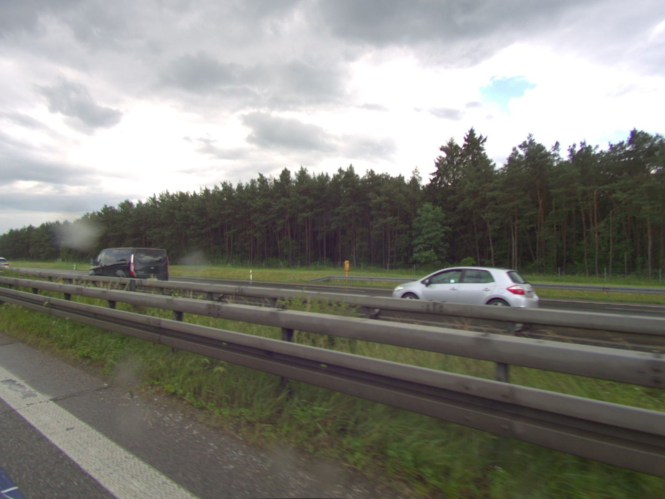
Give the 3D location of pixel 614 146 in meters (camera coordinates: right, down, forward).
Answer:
(28.52, -10.22, 44.17)

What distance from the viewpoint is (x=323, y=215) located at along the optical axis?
201 feet

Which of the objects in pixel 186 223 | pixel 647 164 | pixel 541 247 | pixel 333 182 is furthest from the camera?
pixel 186 223

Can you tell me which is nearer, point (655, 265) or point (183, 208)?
point (655, 265)

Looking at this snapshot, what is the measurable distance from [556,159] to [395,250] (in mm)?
20708

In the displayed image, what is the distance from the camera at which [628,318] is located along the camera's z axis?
4.35 metres

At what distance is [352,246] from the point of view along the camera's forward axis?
61739 millimetres

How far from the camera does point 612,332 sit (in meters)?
4.64

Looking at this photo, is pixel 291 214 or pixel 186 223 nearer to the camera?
pixel 291 214

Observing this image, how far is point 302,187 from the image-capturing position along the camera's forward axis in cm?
6471

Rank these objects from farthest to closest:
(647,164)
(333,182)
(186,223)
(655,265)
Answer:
(186,223)
(333,182)
(655,265)
(647,164)

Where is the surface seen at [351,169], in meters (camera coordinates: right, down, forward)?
(2.65, -11.35, 60.72)

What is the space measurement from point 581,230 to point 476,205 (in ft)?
35.7

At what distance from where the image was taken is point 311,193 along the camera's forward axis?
60413 mm

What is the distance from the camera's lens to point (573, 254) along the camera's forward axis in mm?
47408

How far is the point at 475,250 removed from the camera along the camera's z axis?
2217 inches

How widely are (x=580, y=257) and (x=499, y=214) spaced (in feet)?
29.7

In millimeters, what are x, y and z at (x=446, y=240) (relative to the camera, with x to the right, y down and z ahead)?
(15029, -1103, 56360)

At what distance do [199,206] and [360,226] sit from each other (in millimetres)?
33518

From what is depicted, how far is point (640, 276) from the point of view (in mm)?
38477

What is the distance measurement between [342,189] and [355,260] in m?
9.58

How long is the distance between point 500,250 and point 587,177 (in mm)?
11231

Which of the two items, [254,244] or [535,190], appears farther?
[254,244]
